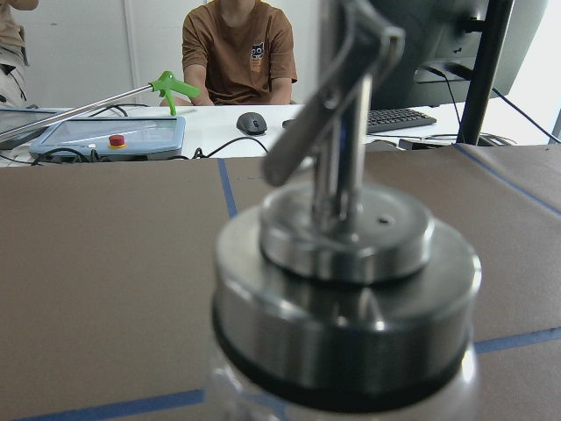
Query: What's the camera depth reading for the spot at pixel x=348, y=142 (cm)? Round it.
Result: 16 cm
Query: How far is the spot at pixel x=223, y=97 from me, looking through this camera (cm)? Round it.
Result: 167 cm
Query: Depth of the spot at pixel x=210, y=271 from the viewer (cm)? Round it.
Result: 37 cm
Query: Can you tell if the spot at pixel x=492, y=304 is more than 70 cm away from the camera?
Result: no
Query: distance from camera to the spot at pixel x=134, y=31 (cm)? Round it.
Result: 221 cm
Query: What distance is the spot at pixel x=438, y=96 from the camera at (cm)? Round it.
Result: 83 cm
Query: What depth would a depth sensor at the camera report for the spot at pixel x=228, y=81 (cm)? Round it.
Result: 166 cm
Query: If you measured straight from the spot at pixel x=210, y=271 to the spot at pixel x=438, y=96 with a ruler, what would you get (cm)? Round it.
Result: 67 cm
